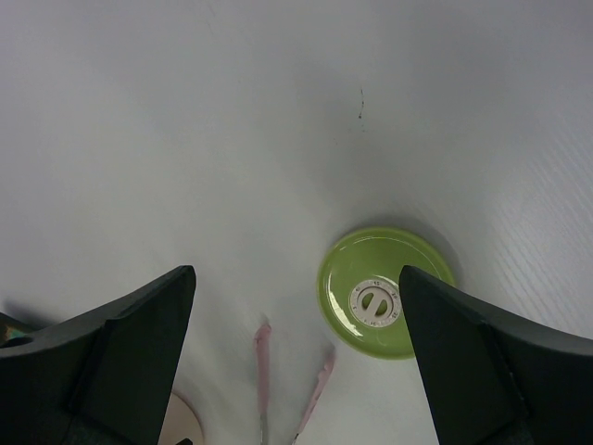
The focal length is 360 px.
Depth to the surface at [252, 388], please. [centimeters] -> 39.2
What's the z-distance of the surface at [489, 205] from the camera (centimeters)? -> 26.8
For the log: distance between the surface at [489, 205] and the surface at [542, 274] (centimeters)? -> 6.4
Is the surface at [542, 274] nearer to the camera than the surface at [26, 27], or the other way round? -> surface at [542, 274]
